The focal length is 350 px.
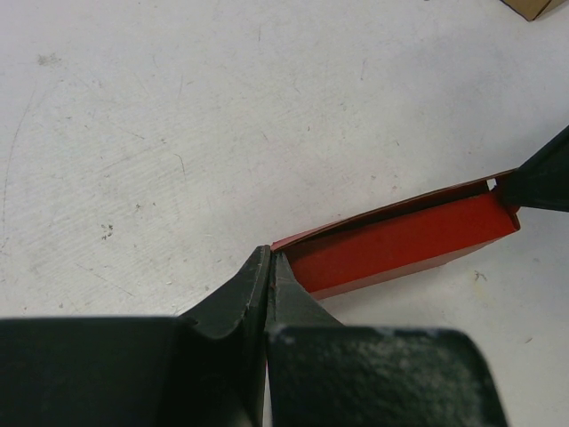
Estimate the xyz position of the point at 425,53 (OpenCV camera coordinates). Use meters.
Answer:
(0.126, -0.144, 0.305)

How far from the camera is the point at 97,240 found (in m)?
0.240

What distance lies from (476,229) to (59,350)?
0.555 ft

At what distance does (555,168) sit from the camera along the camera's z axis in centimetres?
13.3

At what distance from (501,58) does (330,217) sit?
0.722ft

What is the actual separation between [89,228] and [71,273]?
0.107 ft

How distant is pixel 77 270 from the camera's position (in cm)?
23.3

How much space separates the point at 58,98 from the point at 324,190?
0.226 m

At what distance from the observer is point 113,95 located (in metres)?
0.281

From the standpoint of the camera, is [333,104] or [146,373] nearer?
[146,373]

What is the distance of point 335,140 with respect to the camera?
27.2 centimetres

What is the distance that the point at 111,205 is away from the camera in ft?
0.817

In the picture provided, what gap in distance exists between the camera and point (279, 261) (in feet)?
0.417

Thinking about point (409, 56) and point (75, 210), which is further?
point (409, 56)

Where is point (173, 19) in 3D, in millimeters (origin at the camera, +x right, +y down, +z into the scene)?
(-98, -178, 311)

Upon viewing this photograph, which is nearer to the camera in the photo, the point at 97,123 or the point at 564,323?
the point at 564,323

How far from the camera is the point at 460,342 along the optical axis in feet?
0.107
